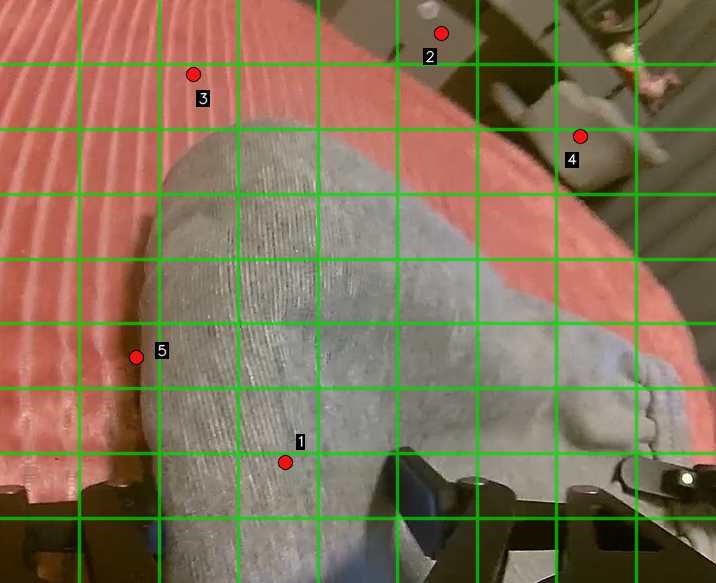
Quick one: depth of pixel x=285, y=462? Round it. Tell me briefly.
Roughly 11cm.
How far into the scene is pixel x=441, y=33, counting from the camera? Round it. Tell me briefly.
Around 129cm.
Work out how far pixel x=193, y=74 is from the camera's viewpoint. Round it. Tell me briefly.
The depth is 25cm.
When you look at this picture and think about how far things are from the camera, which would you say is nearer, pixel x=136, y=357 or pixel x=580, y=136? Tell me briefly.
Going with pixel x=136, y=357.
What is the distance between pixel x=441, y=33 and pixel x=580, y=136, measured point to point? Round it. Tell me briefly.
My estimate is 49cm.
